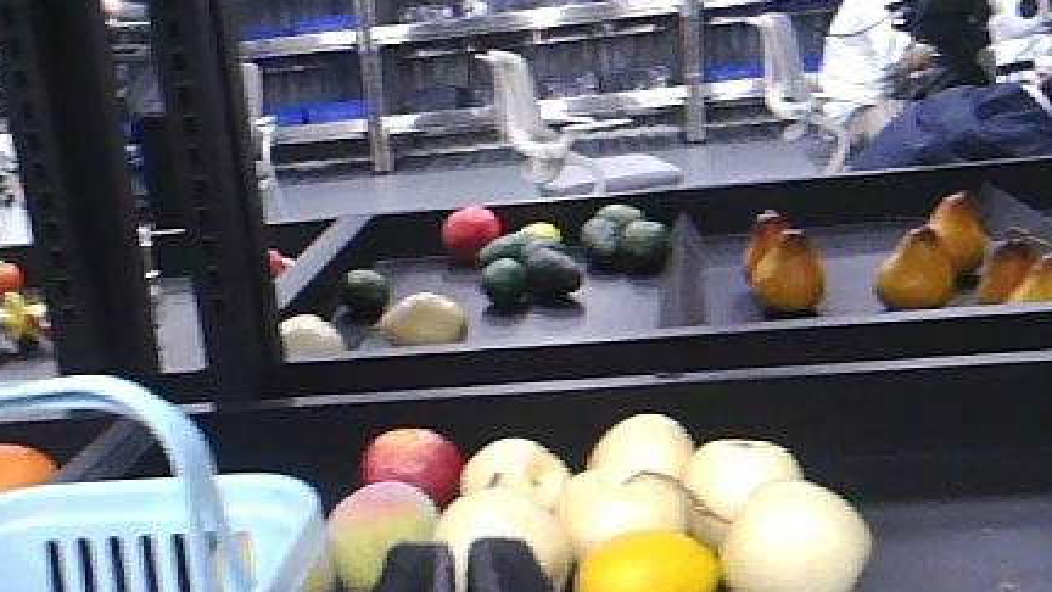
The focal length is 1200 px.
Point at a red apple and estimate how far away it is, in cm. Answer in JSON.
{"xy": [415, 456], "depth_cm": 85.0}
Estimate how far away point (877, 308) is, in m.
1.274
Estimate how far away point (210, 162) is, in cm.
95.3
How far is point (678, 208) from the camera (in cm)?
168.6
